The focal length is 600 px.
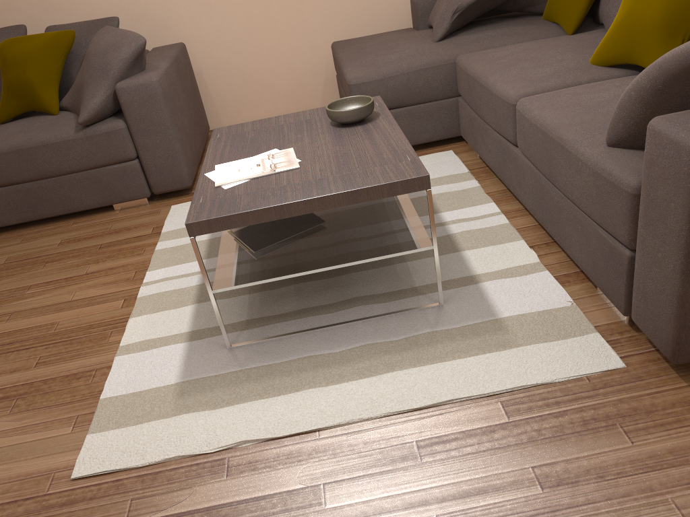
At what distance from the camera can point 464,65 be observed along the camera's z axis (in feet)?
11.0

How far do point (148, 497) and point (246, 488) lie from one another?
0.98 feet

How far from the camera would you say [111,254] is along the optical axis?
326cm

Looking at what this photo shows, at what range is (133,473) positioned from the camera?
6.08 ft

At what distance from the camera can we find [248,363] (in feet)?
7.27

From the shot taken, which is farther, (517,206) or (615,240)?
(517,206)

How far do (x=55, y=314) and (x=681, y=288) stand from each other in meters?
2.56

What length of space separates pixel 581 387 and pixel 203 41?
401 cm

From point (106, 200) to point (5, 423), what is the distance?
187 cm

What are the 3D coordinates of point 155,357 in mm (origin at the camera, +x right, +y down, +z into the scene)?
(-745, 388, 2348)

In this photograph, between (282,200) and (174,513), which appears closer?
(174,513)

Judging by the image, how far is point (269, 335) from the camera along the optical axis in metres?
2.35

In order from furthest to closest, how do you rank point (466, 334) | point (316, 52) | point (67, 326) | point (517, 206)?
point (316, 52) > point (517, 206) > point (67, 326) > point (466, 334)

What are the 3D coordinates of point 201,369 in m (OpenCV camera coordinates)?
(-0.54, 0.42, 2.23)

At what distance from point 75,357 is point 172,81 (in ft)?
6.65

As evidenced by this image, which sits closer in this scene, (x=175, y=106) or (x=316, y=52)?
(x=175, y=106)

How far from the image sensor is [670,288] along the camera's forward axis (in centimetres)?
168

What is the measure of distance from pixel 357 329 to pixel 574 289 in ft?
2.76

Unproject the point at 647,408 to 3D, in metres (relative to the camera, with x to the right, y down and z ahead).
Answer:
(0.88, 0.43, 1.73)

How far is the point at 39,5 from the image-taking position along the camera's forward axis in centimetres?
447

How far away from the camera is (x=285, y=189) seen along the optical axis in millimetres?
2153

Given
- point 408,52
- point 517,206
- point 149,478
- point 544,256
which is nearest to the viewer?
point 149,478

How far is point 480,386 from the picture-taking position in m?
1.91
